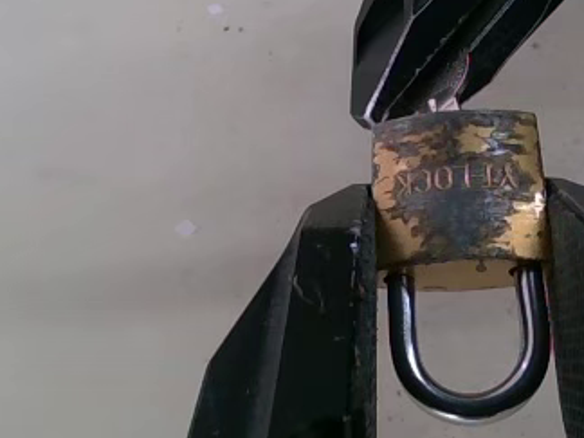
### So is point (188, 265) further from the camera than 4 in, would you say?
Yep.

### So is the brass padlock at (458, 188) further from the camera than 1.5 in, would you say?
Yep.

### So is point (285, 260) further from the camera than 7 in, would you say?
Nope.

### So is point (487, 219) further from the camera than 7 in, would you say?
Nope.

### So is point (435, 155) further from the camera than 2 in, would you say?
Yep.

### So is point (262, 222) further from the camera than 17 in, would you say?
Nope.

